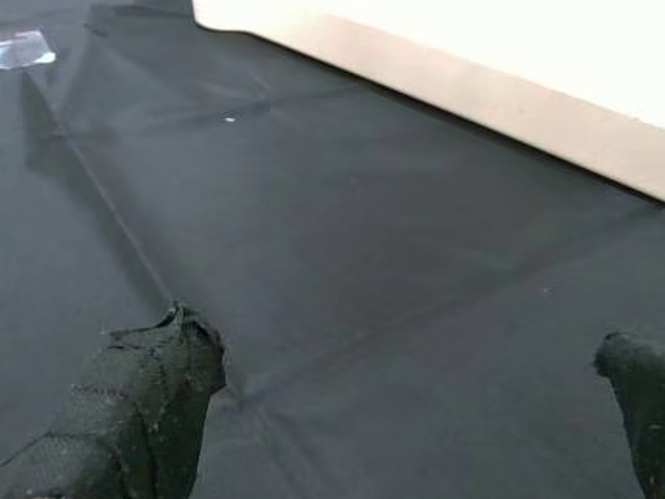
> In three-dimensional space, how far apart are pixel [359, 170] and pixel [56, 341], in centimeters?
About 16.8 centimeters.
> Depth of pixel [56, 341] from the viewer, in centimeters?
22.1 centimeters.
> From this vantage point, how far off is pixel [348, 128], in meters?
0.367 meters or so.
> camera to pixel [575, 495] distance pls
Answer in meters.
About 0.179 meters.
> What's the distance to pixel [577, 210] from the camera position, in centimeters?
It's 30.7 centimeters away.
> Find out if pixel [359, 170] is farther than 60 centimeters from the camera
nope
